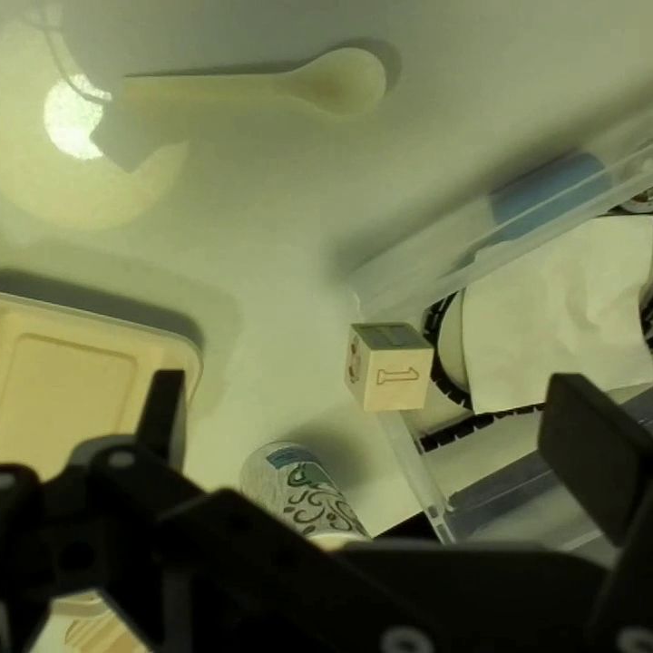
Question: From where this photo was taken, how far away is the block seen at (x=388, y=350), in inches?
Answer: 11.4 inches

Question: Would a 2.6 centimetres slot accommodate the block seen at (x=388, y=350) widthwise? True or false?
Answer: false

